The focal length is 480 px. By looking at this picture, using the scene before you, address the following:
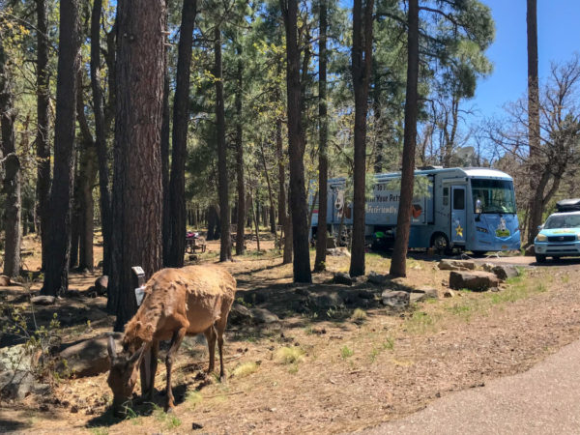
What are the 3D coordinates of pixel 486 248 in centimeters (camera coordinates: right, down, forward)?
(848, 136, 2110)

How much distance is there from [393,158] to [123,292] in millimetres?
20671

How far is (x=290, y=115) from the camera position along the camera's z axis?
13748mm

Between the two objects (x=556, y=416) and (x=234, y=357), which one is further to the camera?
(x=234, y=357)

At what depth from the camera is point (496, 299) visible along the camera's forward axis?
37.7ft

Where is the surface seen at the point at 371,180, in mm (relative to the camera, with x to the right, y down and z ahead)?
(2865, -1310, 17030)

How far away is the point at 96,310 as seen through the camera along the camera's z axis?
1028 centimetres

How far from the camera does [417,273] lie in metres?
16.2

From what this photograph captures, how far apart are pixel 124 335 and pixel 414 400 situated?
3.23m

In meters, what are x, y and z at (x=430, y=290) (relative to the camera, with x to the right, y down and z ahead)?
(3.54, 1.84, 12.26)

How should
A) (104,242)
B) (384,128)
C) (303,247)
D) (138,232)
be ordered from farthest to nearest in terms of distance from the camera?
1. (384,128)
2. (104,242)
3. (303,247)
4. (138,232)

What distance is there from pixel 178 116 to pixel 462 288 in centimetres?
904

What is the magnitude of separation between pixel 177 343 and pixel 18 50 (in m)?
13.5

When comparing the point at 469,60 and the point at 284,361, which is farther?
the point at 469,60

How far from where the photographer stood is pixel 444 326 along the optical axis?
895cm

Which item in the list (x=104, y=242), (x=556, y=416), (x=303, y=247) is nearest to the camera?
(x=556, y=416)

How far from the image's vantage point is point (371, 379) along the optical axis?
19.5ft

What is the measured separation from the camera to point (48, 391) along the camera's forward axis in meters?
6.19

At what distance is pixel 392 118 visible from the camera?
19445 millimetres

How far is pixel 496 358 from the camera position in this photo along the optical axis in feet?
20.8

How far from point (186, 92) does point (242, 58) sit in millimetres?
7959

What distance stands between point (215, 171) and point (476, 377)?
832 inches
